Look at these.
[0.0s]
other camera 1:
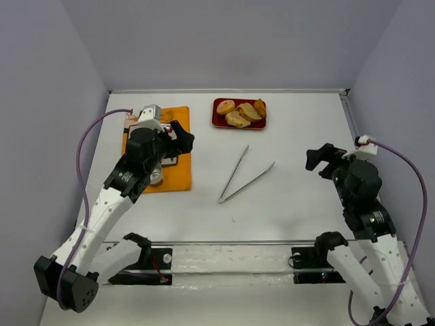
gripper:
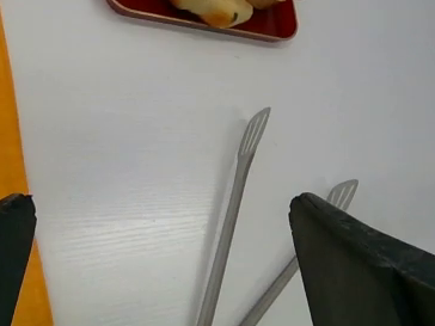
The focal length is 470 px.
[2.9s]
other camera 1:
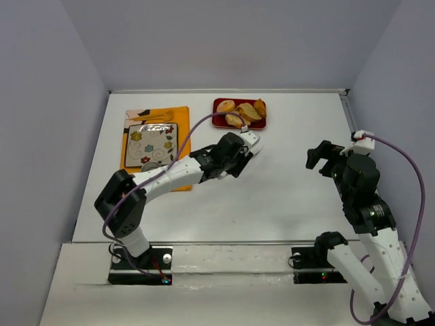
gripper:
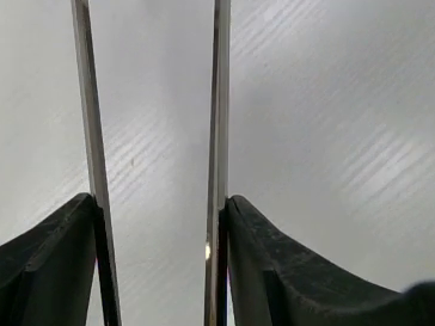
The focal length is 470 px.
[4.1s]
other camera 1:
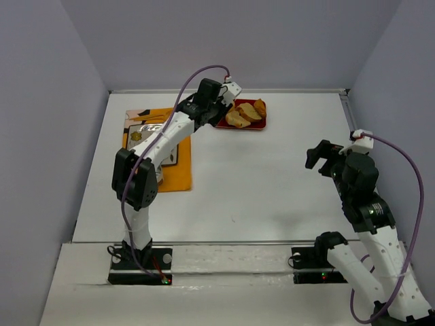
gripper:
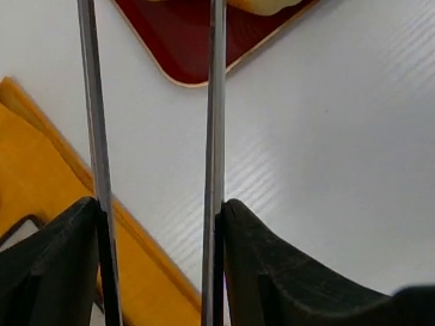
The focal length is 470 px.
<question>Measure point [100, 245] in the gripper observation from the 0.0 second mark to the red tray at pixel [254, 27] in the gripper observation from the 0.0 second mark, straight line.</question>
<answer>Approximately 12.0 inches.</answer>
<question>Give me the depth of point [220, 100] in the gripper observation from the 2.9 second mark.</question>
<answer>Approximately 9.9 inches.</answer>
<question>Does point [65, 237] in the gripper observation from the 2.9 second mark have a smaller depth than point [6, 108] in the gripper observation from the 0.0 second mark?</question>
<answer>Yes.</answer>
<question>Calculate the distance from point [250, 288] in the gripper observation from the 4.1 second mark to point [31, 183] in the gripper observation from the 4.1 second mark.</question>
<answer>Approximately 12.5 inches.</answer>
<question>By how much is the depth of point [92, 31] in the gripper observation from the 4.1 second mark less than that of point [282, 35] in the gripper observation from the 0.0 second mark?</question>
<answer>8.3 inches.</answer>
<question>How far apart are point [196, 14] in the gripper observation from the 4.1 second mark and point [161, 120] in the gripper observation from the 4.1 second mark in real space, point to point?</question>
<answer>Approximately 3.0 inches.</answer>
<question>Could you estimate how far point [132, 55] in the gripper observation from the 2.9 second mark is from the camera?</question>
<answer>Approximately 9.8 inches.</answer>
